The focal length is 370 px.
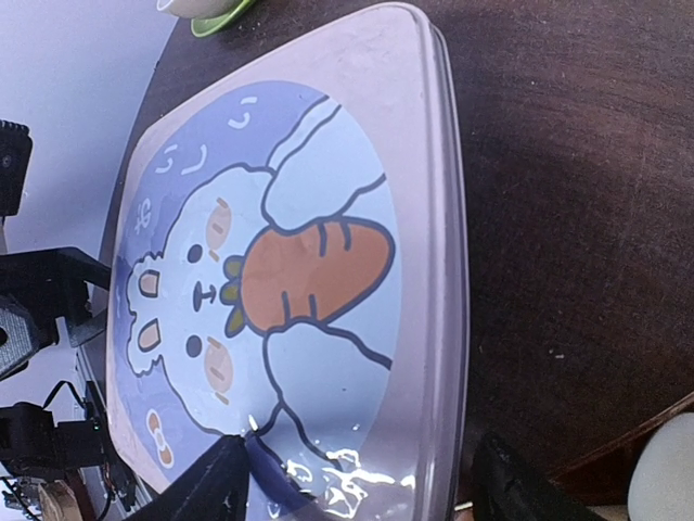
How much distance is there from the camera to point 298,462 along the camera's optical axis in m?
0.085

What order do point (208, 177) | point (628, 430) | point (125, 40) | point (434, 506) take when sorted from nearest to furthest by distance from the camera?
point (434, 506) → point (628, 430) → point (208, 177) → point (125, 40)

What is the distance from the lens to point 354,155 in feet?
0.304

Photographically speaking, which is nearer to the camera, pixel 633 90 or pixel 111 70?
pixel 633 90

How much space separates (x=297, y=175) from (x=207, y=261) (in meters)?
0.044

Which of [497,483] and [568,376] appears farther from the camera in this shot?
[568,376]

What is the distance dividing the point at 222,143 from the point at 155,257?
0.188ft

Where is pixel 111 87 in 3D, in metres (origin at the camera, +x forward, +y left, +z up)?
(0.412, 0.349, 0.246)

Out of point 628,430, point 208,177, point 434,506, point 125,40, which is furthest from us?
point 125,40

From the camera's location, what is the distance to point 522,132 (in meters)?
0.123

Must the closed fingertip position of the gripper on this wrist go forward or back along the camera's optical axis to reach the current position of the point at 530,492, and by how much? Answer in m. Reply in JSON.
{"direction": "back", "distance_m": 0.033}

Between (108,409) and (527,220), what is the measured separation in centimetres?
21.8

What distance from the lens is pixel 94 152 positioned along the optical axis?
1.406 ft

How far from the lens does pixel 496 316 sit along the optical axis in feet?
0.403

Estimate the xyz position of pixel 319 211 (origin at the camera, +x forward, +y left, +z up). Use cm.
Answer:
(9.5, 0.9, 1.2)

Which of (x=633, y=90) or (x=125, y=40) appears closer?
(x=633, y=90)

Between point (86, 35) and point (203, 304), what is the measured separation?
0.517 m

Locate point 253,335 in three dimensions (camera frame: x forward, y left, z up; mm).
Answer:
(99, 28, -22)

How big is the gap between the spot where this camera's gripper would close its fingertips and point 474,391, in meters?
0.054

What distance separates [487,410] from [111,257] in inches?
18.15

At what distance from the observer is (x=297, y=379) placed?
0.292ft

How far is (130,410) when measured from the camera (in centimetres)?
14.1

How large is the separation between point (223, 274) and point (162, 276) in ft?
0.144

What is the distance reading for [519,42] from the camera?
12.5cm

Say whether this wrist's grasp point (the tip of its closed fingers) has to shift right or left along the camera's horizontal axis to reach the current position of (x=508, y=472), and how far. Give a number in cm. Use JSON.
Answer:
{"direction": "right", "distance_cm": 3.4}

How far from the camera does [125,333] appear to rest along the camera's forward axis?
15.1cm

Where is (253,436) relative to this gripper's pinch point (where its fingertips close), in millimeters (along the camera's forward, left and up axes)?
(2, 30, 4)
